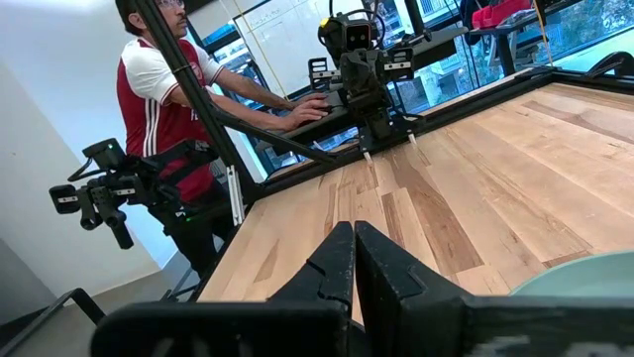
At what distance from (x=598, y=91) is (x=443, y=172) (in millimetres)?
307

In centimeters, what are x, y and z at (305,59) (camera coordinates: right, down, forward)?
(-18.5, -123.6, 332.5)

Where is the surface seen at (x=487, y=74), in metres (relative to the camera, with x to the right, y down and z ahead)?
(1.660, -1.050, 3.239)

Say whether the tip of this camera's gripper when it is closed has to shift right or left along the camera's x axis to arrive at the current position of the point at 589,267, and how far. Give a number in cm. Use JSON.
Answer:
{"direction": "right", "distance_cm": 14.0}

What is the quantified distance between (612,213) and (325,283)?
0.37m

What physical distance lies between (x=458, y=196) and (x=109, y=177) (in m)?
0.71

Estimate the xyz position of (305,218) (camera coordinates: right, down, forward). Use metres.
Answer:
(-0.033, 0.074, 0.602)

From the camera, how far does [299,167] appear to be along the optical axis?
869mm

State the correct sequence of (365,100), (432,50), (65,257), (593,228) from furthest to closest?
(65,257) → (432,50) → (365,100) → (593,228)

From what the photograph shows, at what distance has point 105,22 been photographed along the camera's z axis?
9.221ft

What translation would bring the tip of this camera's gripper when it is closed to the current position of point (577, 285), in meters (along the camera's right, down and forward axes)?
(0.132, 0.041, 0.071)

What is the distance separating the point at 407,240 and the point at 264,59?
3.30 meters

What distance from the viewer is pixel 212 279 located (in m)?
0.54

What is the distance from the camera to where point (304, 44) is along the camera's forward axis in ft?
10.69

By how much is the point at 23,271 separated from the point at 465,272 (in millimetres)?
4035

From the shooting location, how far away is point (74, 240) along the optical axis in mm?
2882

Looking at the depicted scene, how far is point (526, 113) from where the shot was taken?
0.60m

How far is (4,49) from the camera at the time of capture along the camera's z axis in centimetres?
233.8

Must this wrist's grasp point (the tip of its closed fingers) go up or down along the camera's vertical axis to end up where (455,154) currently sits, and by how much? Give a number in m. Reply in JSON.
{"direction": "up", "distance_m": 0.062}

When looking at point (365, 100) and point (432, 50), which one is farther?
point (432, 50)

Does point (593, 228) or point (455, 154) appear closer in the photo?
point (593, 228)

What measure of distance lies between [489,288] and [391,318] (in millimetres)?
280

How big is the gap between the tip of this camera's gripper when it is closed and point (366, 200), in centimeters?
45.7

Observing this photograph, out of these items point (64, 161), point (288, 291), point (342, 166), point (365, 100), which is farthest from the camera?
point (64, 161)

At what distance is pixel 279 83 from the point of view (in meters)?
3.43

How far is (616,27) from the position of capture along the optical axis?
10.157 feet
